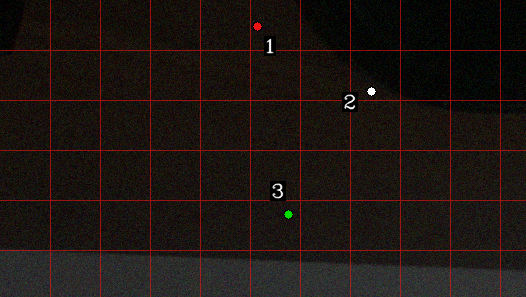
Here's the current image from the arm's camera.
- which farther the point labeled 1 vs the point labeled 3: point labeled 3
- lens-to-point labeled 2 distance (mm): 386
